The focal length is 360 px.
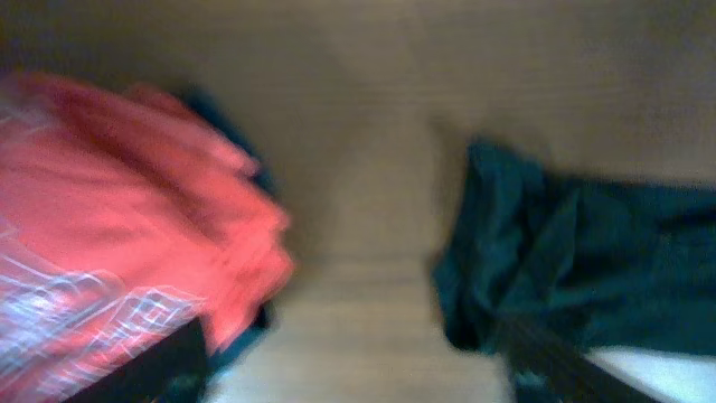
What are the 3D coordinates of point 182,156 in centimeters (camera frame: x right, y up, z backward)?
(-12.1, 3.2, -24.7)

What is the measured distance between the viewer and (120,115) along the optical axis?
0.742 feet

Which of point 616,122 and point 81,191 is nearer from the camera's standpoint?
point 81,191

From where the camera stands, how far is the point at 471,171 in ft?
1.054

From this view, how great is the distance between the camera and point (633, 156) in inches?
12.57

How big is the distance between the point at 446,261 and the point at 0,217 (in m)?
0.304

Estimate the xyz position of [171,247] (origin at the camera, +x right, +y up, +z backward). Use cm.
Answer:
(-10.8, -2.6, -20.9)

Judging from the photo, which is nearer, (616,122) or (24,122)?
(24,122)

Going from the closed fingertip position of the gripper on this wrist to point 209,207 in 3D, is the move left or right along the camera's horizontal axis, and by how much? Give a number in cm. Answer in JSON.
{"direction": "left", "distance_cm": 10.1}

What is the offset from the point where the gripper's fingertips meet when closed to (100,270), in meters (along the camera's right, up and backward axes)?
(-0.148, -0.005, -0.111)

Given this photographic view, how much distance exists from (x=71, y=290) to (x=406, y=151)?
0.868ft

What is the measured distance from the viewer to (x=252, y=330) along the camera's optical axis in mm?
276

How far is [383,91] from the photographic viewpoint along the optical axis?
34.0 centimetres

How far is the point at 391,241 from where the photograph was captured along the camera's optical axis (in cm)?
33.4

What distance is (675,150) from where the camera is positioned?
1.038 ft

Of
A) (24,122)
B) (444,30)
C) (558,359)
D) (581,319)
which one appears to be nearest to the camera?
(558,359)

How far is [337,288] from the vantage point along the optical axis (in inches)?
13.26

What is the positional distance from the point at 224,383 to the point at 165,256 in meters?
0.194

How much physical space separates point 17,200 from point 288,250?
0.194m

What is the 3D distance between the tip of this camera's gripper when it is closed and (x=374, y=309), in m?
0.247

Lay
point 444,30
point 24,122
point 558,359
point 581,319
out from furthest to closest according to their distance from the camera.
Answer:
point 444,30, point 581,319, point 24,122, point 558,359

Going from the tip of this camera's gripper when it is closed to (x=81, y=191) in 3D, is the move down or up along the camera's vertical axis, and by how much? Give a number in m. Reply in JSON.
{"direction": "up", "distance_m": 0.039}

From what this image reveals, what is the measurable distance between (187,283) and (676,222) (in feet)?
1.262

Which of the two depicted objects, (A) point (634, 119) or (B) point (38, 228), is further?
(A) point (634, 119)

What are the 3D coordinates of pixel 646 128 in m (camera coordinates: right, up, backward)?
(0.254, 0.066, -0.319)

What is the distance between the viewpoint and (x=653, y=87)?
12.60 inches

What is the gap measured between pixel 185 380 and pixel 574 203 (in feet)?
0.983
